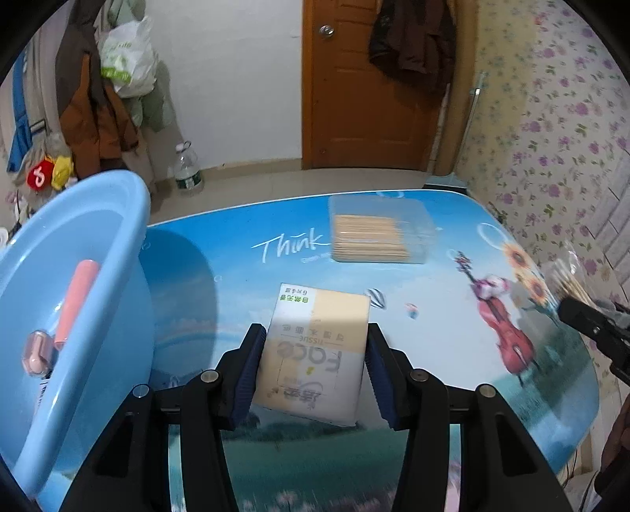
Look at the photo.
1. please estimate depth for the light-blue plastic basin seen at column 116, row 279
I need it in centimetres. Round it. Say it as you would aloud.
Six centimetres
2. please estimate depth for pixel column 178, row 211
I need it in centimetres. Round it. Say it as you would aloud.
One hundred nineteen centimetres
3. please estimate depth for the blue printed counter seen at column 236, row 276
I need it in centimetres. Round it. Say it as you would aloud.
Nineteen centimetres
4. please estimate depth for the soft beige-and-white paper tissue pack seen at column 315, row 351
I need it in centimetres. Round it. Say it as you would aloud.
Ten centimetres
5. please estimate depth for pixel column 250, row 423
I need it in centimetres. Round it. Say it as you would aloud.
Eleven centimetres
